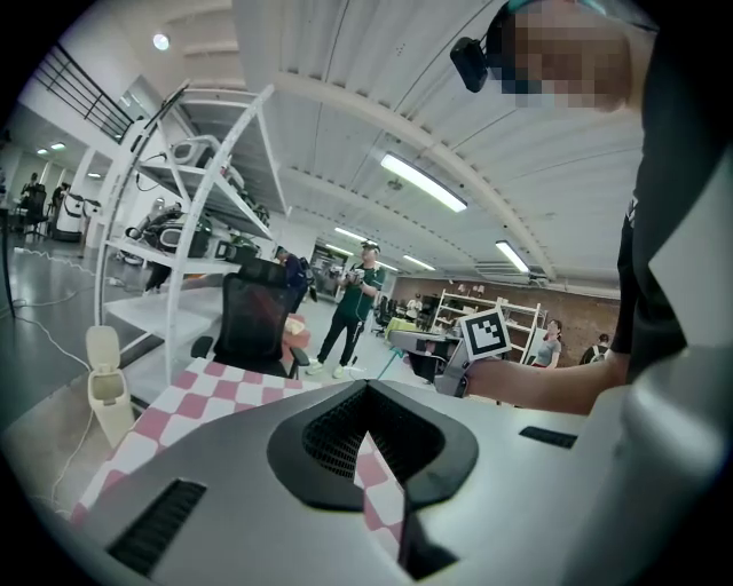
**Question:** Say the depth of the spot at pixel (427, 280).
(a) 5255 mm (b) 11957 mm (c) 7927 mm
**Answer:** a

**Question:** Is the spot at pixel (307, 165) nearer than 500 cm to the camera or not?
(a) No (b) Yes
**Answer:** b

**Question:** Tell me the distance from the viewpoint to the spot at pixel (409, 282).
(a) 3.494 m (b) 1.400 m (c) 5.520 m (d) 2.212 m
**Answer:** c

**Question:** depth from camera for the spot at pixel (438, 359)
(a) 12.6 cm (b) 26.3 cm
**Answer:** b

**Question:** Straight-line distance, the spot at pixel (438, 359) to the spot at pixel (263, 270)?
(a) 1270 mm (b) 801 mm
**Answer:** a

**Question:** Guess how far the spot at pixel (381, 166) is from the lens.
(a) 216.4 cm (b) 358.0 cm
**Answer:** a

